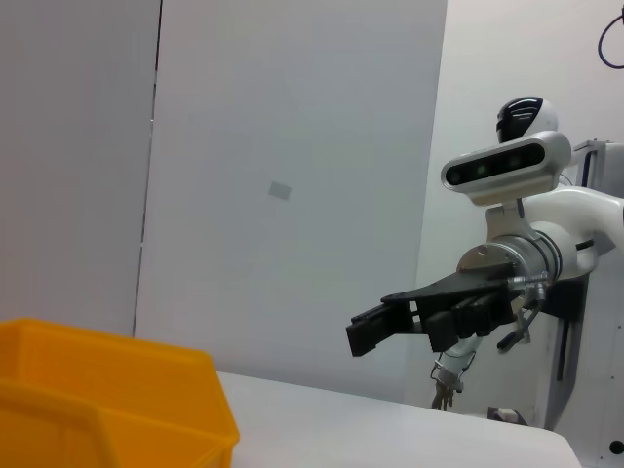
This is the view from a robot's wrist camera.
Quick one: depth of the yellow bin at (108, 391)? The distance from the camera to the yellow bin at (108, 391) is 0.503 metres.
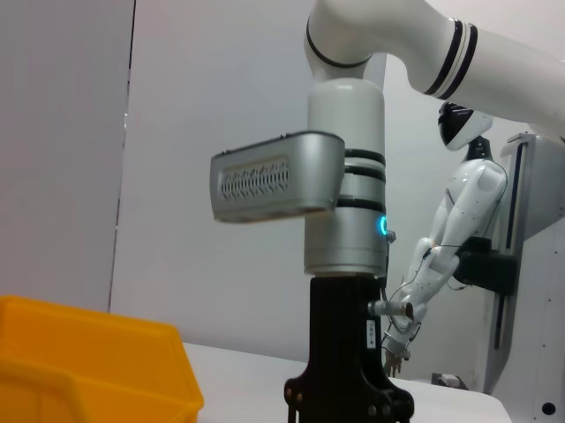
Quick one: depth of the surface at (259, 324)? The distance from the camera to the surface at (259, 324) is 0.864 metres.
